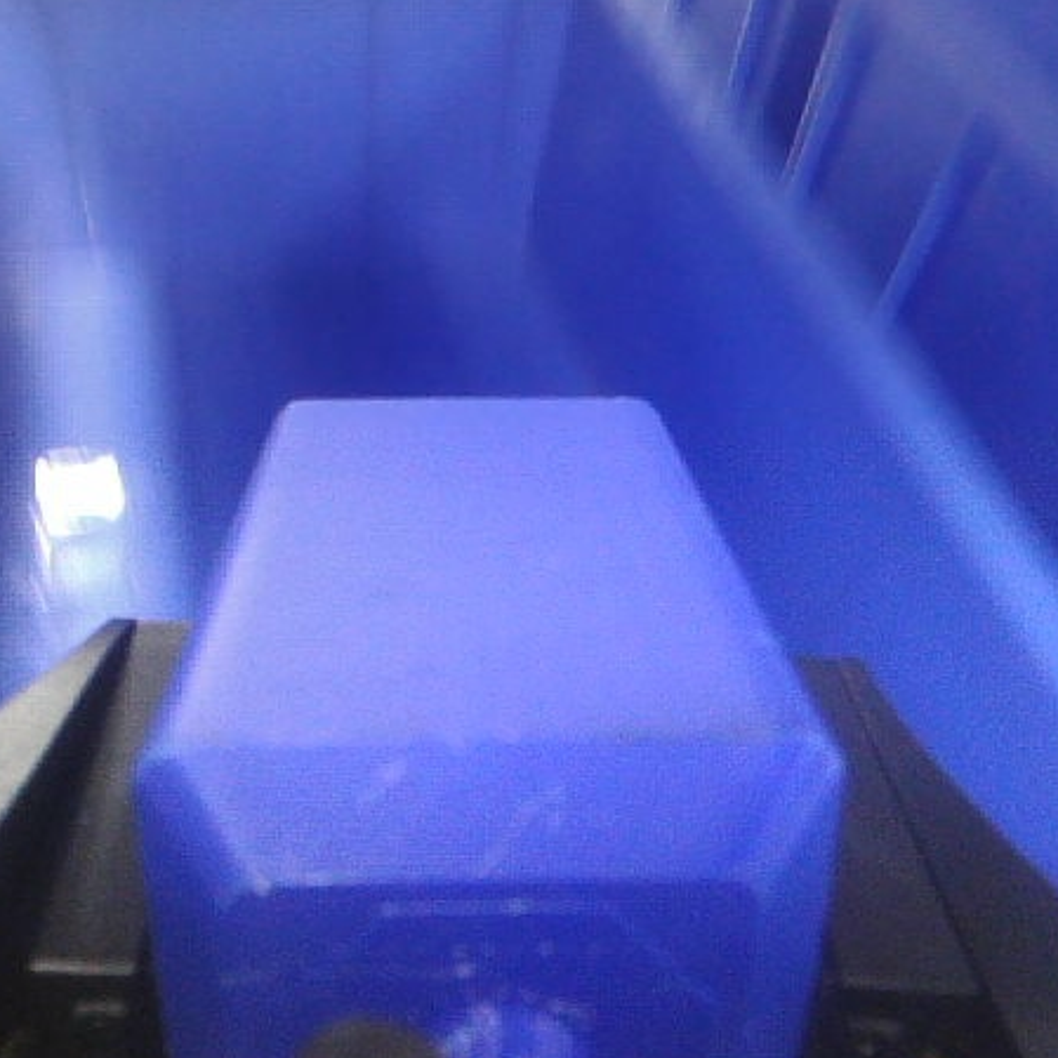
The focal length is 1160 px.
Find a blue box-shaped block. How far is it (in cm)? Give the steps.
Location: (491, 769)
Opposite edges: (151, 742), (828, 742)
Span in the image = 828 - 151 = 677 px
True span ~ 4.3 cm
Distance = focal length * true span / span in the image = 1160 * 4.3 / 677 = 7.4 cm
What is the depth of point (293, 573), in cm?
9.4
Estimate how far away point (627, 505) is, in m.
0.102
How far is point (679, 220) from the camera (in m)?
0.440
